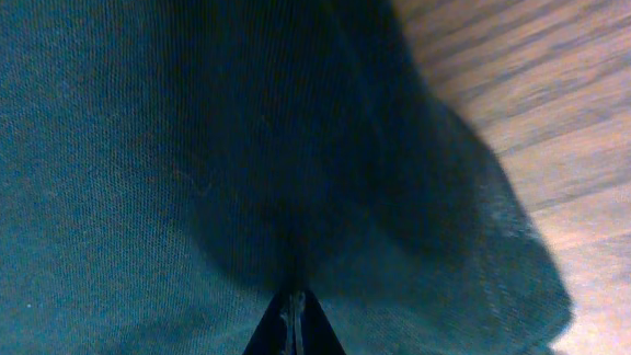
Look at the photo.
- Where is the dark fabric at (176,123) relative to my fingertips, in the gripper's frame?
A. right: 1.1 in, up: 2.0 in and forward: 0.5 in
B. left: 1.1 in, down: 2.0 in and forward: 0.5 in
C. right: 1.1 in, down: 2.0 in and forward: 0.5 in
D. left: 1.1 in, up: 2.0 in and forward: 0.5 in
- D
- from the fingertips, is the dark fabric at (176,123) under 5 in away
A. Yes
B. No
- A
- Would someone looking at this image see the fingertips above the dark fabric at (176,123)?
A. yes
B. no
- B
